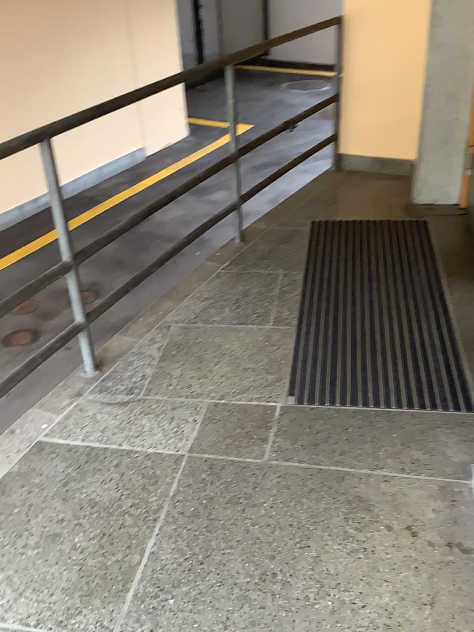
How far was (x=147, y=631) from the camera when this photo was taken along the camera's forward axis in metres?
1.61

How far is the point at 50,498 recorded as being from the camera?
2.03 m

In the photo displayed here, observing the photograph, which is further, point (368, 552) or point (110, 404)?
point (110, 404)

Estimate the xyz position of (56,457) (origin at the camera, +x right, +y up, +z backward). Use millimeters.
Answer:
(-600, -472, -2206)

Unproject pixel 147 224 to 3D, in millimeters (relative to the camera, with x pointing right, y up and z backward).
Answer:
(-385, 393, -2903)

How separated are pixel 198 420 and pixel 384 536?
786 millimetres

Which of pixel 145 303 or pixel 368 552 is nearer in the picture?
pixel 368 552

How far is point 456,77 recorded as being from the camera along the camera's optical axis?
3.61 metres

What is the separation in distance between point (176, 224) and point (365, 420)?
1326mm

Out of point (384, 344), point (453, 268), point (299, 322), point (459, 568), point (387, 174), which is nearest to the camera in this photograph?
point (459, 568)

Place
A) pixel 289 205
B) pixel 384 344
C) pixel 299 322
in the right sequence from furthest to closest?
pixel 289 205
pixel 299 322
pixel 384 344

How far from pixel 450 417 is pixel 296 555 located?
2.62ft

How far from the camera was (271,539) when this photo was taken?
6.05ft

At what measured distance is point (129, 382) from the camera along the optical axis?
2561mm

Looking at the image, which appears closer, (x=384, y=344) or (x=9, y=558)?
(x=9, y=558)

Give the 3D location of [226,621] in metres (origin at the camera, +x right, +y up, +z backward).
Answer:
(-0.03, -0.75, -1.62)

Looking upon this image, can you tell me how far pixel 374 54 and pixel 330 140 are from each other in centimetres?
60

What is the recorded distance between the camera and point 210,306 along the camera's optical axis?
10.0 ft

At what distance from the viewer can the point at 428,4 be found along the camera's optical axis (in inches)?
142

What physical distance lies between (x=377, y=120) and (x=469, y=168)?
0.93 metres

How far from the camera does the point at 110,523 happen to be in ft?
6.33

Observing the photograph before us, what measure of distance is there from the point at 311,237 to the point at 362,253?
1.02ft

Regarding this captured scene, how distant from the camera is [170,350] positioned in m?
2.75
